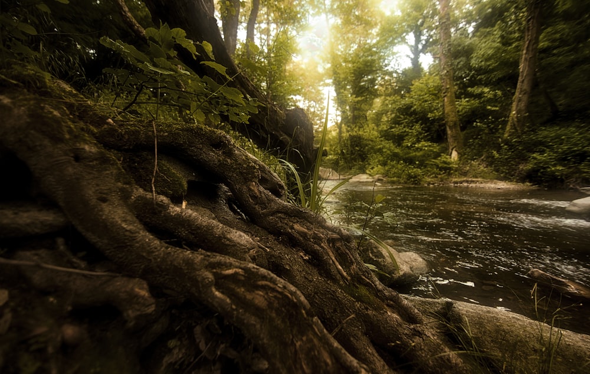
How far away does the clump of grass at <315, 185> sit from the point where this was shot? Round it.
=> 88 cm
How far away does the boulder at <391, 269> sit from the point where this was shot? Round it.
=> 102 cm
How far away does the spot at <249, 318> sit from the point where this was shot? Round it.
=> 41 cm
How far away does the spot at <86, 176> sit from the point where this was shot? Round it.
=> 42 cm
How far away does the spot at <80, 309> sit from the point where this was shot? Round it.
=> 36 cm
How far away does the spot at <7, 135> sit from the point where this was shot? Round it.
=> 38 cm
